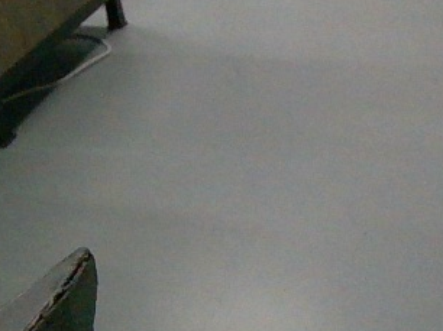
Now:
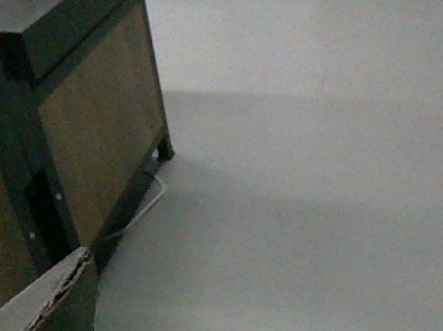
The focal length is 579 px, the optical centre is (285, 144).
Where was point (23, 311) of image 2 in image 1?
on the gripper
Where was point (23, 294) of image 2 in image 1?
on the gripper
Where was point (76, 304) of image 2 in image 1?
on the gripper
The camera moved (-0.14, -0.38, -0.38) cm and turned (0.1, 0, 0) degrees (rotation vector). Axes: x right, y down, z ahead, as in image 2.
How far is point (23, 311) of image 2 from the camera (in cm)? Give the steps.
Match in image 1: it moves with the camera, so can't triangulate
Depth ≈ 8.0 cm
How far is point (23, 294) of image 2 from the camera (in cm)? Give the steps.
Match in image 1: it moves with the camera, so can't triangulate
Depth ≈ 8.3 cm
